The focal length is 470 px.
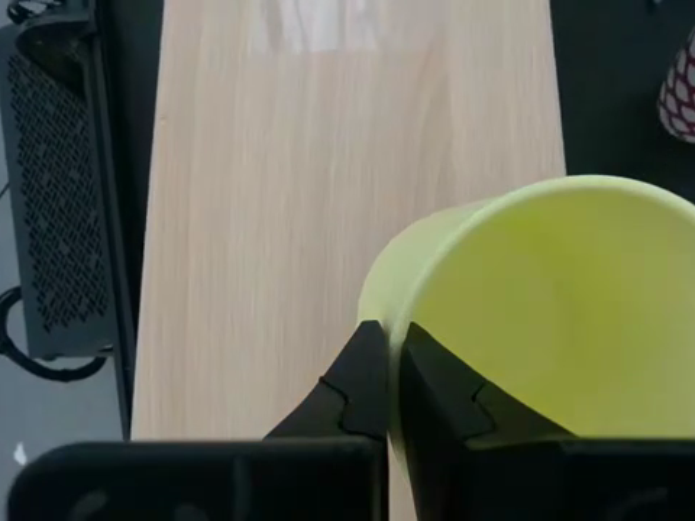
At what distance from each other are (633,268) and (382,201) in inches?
4.38

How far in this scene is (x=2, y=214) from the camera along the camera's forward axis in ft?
4.60

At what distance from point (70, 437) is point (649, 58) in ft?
4.67

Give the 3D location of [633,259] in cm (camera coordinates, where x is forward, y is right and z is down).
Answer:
(12.3, 7.6, 0.0)

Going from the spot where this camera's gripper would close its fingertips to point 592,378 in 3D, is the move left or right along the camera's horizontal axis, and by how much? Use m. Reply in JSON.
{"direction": "right", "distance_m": 0.064}

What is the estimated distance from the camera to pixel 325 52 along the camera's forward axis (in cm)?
23.3

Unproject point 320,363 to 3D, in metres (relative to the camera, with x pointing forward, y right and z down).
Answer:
(0.205, -0.012, 0.045)

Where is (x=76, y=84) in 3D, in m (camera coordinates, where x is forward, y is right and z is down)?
(0.459, -0.268, -0.174)

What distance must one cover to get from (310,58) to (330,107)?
0.03 m

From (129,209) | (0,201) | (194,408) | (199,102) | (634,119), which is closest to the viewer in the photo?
(194,408)

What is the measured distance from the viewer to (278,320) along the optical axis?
212 millimetres

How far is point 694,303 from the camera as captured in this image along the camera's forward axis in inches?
4.61

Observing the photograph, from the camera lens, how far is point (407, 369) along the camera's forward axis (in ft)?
0.27

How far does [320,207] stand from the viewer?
21.8cm

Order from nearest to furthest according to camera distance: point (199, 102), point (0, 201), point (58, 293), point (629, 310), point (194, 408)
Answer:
point (629, 310)
point (194, 408)
point (199, 102)
point (58, 293)
point (0, 201)

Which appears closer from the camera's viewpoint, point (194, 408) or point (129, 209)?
point (194, 408)

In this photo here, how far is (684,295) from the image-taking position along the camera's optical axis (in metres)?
0.12

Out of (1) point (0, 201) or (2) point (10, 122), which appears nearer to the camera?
(2) point (10, 122)

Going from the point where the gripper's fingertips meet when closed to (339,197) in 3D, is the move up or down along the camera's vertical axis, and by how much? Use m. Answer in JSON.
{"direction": "up", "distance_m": 0.049}

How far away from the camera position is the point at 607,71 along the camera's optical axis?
0.36m

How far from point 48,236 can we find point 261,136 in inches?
26.03

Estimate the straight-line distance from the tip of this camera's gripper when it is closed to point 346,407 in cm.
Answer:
4.5

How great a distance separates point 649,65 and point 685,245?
31.7 centimetres

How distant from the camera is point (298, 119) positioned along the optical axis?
22.8cm

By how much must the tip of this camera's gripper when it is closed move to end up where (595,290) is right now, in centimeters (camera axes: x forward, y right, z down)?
(2.7, 6.3, -1.1)

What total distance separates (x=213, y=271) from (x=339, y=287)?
61 mm

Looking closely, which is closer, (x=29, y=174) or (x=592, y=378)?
(x=592, y=378)
